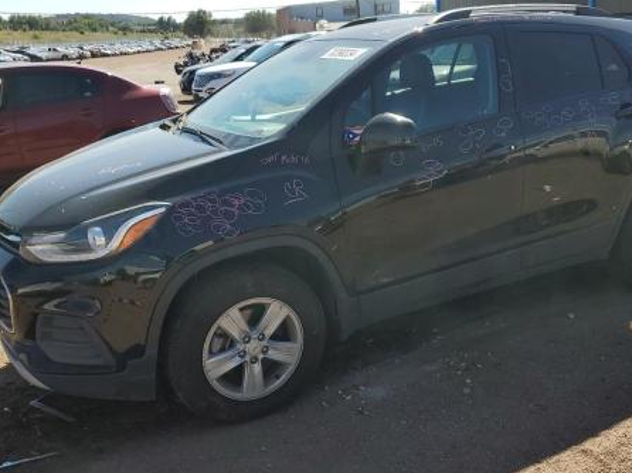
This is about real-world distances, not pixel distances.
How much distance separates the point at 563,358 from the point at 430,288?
87 cm

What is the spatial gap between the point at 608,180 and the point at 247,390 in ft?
8.25

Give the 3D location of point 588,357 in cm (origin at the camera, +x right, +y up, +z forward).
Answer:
(151, -67, 381)

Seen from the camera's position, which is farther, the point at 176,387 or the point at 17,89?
the point at 17,89

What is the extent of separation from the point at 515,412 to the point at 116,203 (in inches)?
82.0

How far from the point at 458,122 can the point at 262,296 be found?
1.43 metres

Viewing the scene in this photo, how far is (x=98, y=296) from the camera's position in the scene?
118 inches

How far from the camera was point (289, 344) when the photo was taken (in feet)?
11.1

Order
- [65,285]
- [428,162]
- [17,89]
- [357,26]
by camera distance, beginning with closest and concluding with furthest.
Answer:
[65,285] < [428,162] < [357,26] < [17,89]

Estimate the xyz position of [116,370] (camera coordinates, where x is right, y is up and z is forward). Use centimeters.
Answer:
(-85, -58, 310)

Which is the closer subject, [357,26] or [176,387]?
[176,387]

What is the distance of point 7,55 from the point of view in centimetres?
3930

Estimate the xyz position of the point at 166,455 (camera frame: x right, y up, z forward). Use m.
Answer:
(-0.66, -0.98, 3.21)

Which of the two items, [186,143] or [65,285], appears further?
[186,143]

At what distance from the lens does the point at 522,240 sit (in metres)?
3.96

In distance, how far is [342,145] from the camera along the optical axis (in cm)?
343

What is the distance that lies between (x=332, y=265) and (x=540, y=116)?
156 centimetres

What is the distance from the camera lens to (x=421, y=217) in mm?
3590

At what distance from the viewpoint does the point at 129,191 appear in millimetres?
3161

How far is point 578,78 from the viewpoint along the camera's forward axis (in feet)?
13.6

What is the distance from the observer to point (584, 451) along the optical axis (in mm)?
2999

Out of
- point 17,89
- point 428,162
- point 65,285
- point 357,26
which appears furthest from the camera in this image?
point 17,89

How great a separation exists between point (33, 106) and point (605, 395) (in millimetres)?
7280
